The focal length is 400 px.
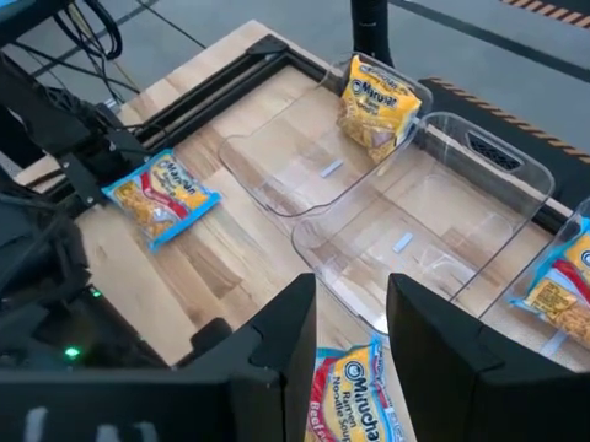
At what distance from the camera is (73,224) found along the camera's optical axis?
337 millimetres

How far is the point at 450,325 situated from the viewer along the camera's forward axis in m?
0.07

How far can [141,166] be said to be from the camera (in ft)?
2.10

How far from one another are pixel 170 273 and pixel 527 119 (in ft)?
5.25

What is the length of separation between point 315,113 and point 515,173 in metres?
0.34

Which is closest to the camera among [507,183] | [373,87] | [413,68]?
[507,183]

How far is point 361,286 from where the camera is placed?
496mm

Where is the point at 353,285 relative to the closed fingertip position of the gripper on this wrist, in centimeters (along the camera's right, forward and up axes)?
(5.8, 39.1, -6.2)

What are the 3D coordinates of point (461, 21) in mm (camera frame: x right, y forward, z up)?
(850, 1971, 1019)

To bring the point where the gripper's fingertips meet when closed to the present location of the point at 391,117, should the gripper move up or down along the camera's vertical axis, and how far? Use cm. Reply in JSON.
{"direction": "up", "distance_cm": 15.6}

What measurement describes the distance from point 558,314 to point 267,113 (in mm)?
522

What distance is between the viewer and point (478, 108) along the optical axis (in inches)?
62.91

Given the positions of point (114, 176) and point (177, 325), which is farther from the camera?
point (114, 176)

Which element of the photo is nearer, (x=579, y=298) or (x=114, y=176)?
(x=579, y=298)

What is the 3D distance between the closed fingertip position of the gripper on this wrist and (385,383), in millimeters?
360

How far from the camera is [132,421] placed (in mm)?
35

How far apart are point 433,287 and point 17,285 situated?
0.41 meters

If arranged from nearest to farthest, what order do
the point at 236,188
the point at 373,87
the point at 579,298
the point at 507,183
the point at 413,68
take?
the point at 579,298
the point at 507,183
the point at 373,87
the point at 236,188
the point at 413,68

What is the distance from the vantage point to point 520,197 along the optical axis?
480 mm

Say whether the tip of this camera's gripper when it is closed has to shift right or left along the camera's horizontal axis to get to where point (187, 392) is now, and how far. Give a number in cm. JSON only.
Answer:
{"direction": "left", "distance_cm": 2.6}

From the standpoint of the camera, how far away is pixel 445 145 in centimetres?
52.6

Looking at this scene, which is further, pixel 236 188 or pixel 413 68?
pixel 413 68

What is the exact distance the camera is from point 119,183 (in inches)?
24.62

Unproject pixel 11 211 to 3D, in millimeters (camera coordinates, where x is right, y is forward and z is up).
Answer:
(-213, 309, 7)

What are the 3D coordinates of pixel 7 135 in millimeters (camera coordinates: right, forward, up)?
(-617, 882, 184)

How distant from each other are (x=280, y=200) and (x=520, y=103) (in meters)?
1.50

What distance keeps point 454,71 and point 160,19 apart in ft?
5.64
